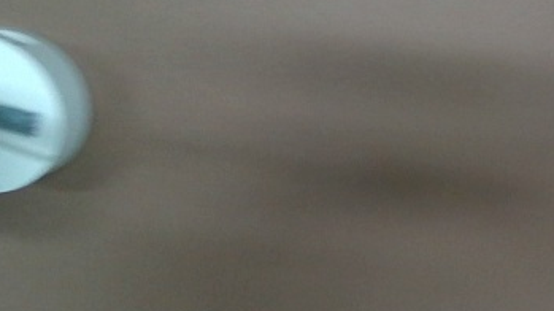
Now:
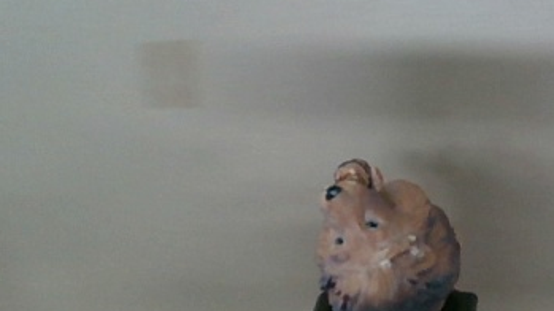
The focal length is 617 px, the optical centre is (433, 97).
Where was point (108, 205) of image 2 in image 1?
[217, 9]
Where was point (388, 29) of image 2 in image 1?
out of view
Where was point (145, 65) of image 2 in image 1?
out of view
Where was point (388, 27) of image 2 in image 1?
out of view
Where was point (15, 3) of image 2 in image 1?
out of view
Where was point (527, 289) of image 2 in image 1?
[469, 74]
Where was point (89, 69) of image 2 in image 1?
out of view
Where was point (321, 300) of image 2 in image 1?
on the gripper
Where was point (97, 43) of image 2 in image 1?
out of view
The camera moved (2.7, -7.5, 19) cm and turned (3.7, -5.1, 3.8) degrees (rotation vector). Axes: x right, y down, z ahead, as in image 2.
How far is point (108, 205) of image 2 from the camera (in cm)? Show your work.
Same point in image 1: (217, 9)
Lens distortion: small
With the camera's turn undone = (217, 9) rotated by (-3.7, 5.1, -3.8) degrees = (274, 63)
Parallax in x = 274 - 108 = 166 px
Pixels from centre = 274 - 433 = -159 px
Depth = (focal length * move right - pixels from centre * move ahead) / parallax = (617 * 2.7 - (-159) * 19) / 166 = (1665.9 - (-3021)) / 166 = 4686.9 / 166 = 28.2 cm
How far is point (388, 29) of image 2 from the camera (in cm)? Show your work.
Same point in image 1: out of view, so can't triangulate
Depth ≈ 25.8 cm
